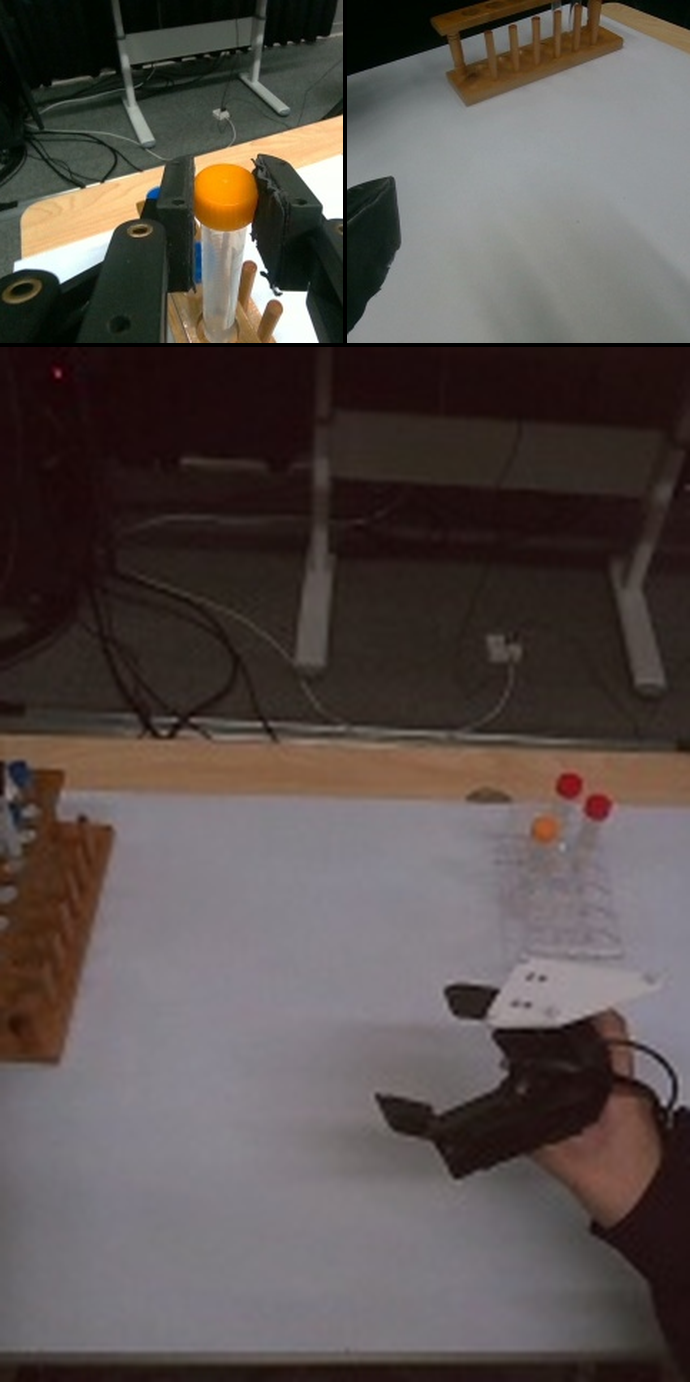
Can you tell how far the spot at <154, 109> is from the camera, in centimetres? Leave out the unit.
172.1
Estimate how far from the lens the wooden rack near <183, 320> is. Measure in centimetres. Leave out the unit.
17.3
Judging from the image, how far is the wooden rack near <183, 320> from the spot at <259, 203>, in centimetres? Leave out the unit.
11.2
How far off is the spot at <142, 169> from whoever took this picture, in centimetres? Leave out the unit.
135.8
